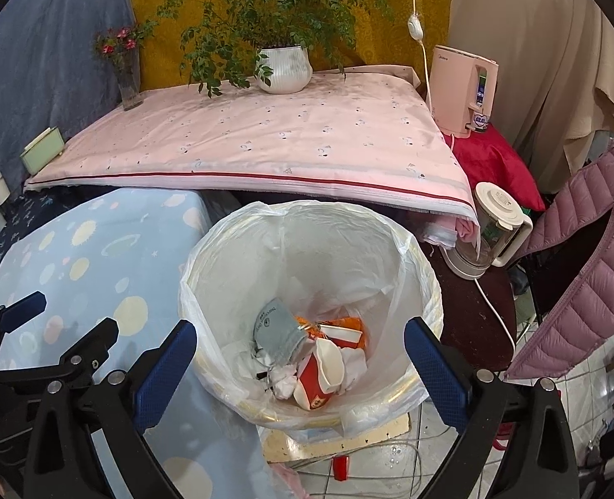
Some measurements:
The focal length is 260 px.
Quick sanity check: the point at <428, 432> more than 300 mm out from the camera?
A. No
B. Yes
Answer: B.
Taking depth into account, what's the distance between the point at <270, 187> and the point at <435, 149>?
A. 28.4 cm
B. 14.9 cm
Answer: A.
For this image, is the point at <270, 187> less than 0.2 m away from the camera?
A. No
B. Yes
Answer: A.
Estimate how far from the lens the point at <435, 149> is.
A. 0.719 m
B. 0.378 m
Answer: B.
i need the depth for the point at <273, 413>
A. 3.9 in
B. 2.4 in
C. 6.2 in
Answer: C.
